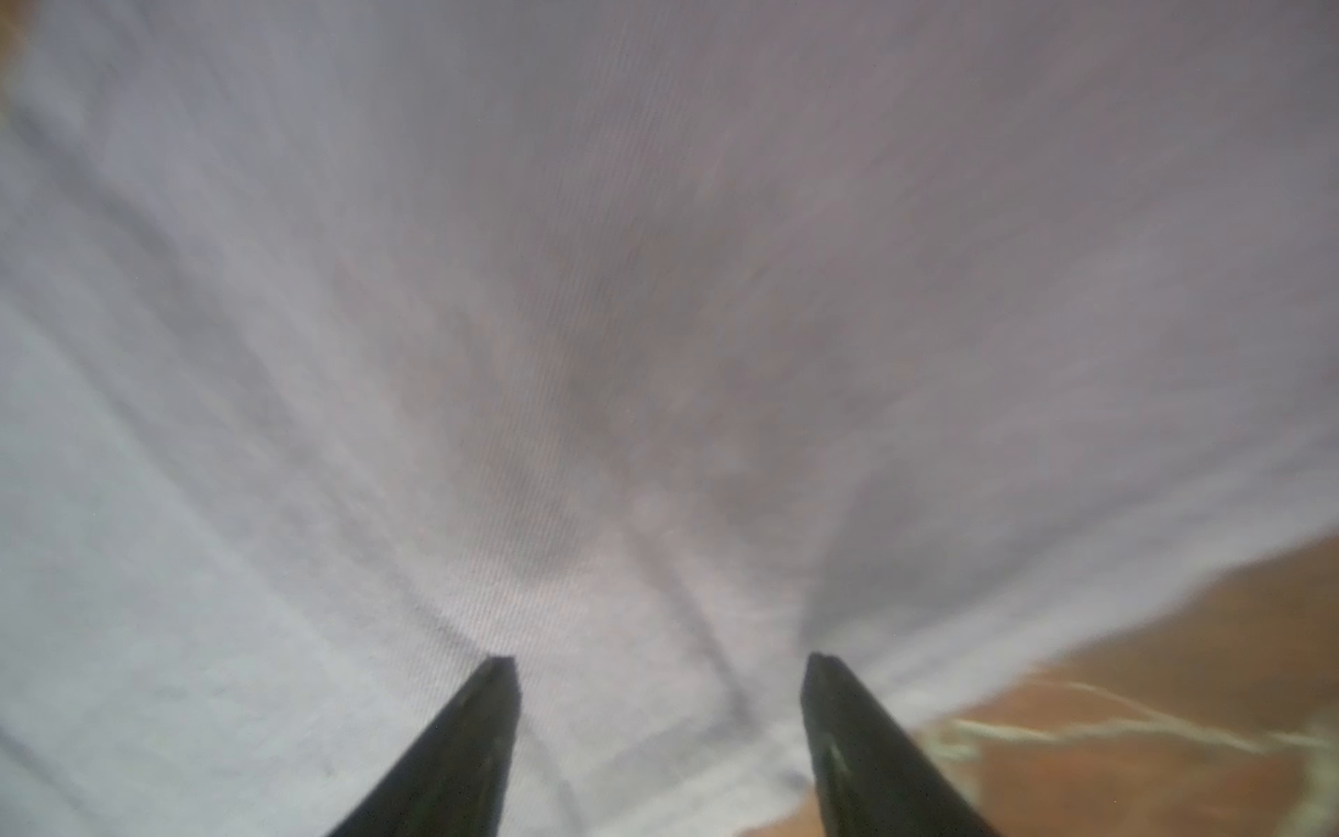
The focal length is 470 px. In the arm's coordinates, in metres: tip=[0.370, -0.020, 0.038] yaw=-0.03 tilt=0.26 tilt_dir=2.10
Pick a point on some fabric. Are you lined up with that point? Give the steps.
Fabric: at (653, 347)
Going straight down, the gripper lands at: (677, 605)
Gap right in the picture ≈ -0.006 m
Gap up in the picture ≈ 0.061 m
Picture right, in the arm's axes = (cos(yaw), sin(yaw)) = (cos(-0.03), sin(-0.03)) = (1.000, -0.030)
Picture up, in the arm's axes = (-sin(yaw), cos(yaw)) = (0.030, 1.000)
Move = gap right × picture right + gap up × picture up = -0.006 × (1.000, -0.030) + 0.061 × (0.030, 1.000) = (-0.004, 0.061) m
Target = tip + move = (0.370, -0.020) + (-0.004, 0.061) = (0.366, 0.041) m
Distance to move = √((-0.004)² + 0.061²) = 0.061 m
Lined up (within 0.02 m)? 0.061 ≥ 0.02, so no
